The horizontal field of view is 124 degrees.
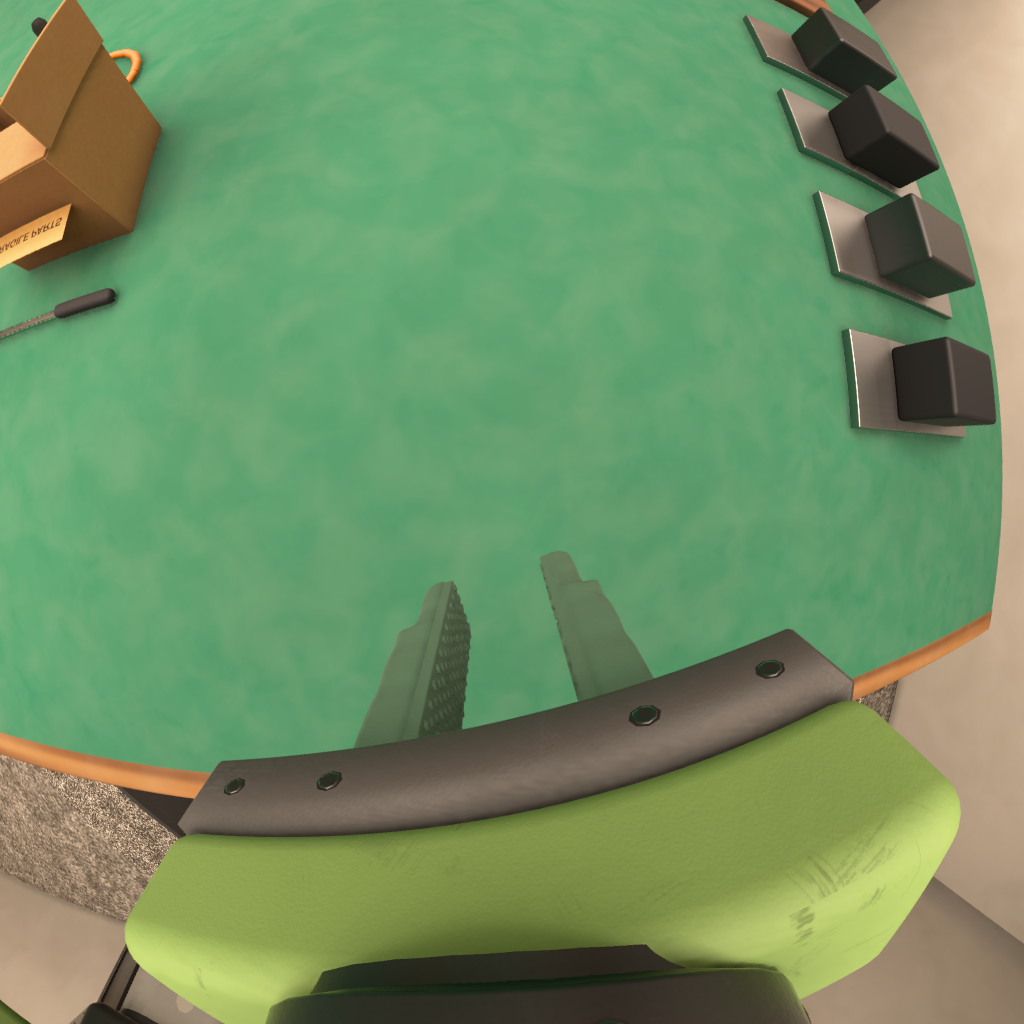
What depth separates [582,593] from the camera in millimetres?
135

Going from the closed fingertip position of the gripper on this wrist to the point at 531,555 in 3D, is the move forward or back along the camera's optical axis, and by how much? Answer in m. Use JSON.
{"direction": "forward", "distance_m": 0.151}

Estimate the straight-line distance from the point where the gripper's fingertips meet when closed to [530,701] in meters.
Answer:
0.197

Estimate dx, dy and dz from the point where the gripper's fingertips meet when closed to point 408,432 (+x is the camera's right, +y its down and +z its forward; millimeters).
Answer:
(-67, -86, 130)

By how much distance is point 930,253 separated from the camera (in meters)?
0.286

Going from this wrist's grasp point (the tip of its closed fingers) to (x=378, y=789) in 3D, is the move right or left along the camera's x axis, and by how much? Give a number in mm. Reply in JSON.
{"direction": "left", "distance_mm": 17}

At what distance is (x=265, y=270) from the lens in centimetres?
28.4

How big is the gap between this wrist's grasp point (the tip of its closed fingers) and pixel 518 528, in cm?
15.0

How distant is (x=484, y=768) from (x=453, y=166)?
0.390 meters

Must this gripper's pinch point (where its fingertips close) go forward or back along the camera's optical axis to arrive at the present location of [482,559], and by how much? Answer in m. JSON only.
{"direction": "forward", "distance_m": 0.146}

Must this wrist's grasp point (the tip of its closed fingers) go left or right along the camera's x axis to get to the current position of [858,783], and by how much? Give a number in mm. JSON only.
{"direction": "right", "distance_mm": 41}

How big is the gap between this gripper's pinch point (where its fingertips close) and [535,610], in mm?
161

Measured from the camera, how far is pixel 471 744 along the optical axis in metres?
0.067

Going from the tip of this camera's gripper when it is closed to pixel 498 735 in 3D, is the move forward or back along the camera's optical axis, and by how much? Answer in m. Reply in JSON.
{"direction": "back", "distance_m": 0.115}

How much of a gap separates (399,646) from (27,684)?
471 mm

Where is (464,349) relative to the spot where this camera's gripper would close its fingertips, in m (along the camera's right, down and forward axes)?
(-0.030, -0.145, 0.132)

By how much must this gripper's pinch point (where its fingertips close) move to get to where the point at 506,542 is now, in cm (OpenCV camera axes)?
(-0.1, -1.1, 14.8)

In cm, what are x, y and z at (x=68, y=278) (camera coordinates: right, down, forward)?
(-38.7, -20.4, 24.7)

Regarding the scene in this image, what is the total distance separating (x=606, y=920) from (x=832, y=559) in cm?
46.5

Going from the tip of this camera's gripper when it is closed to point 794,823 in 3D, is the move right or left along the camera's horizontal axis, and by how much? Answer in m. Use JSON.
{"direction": "right", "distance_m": 0.032}
